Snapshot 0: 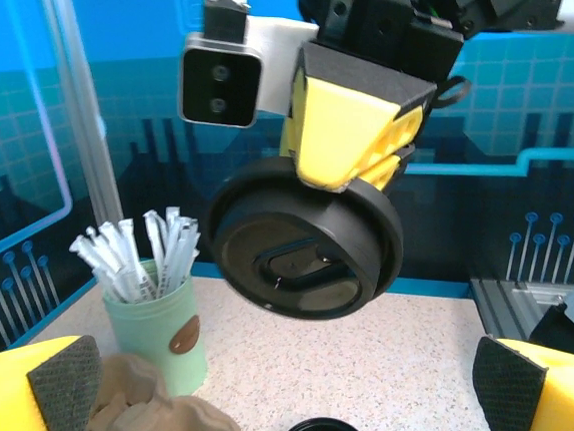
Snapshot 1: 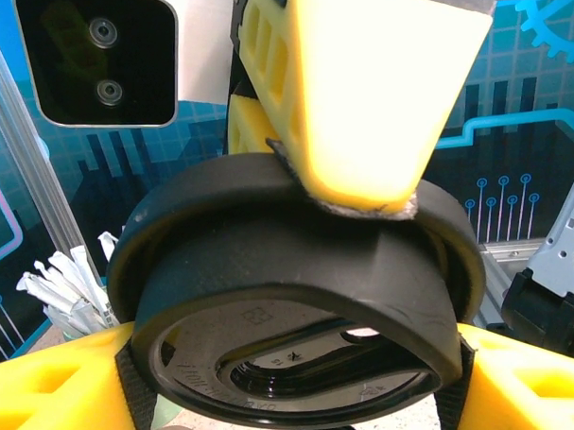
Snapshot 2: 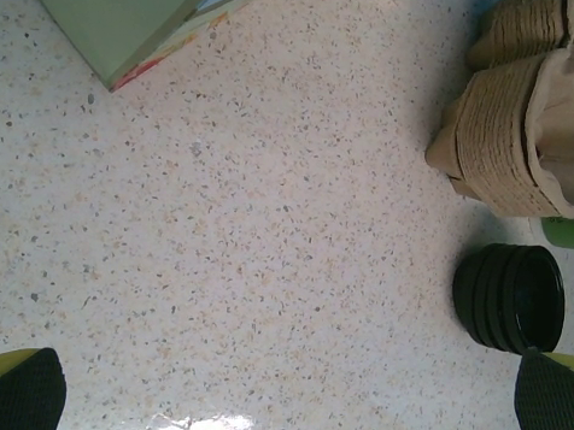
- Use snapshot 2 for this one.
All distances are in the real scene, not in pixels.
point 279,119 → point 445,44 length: 0.193 m.
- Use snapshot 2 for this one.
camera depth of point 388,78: 0.367 m.
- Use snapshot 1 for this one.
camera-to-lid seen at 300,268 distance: 0.057 m.
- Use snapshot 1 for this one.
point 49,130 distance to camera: 0.671 m.
